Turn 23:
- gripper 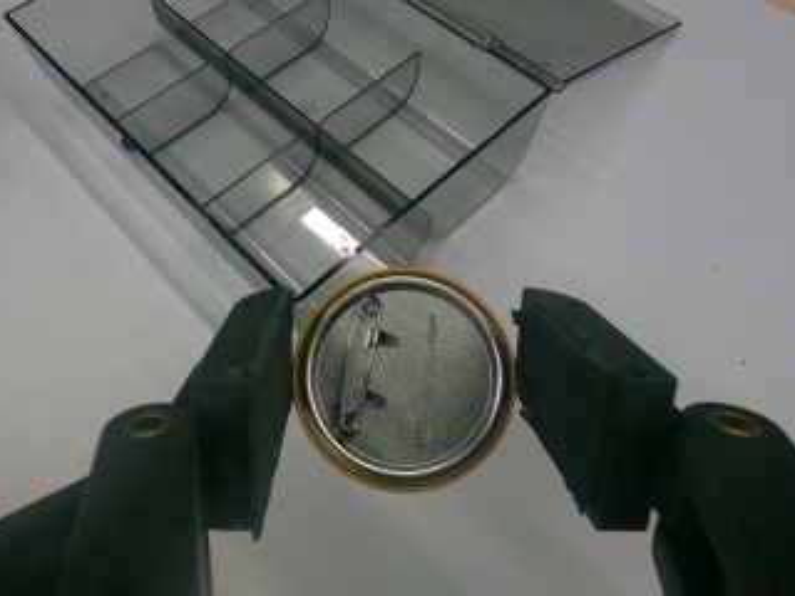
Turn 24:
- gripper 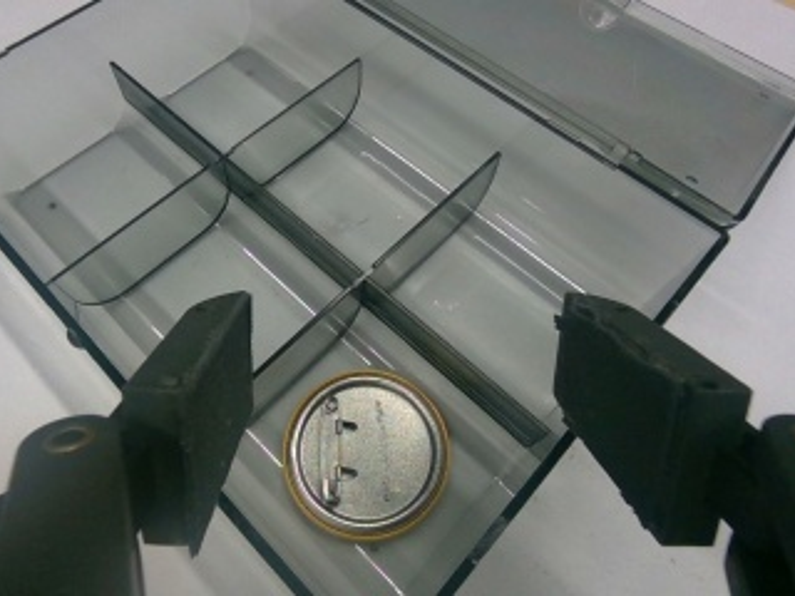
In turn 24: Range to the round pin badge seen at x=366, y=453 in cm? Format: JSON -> {"value_cm": 14.1}
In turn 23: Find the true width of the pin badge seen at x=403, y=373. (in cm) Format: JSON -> {"value_cm": 3.9}
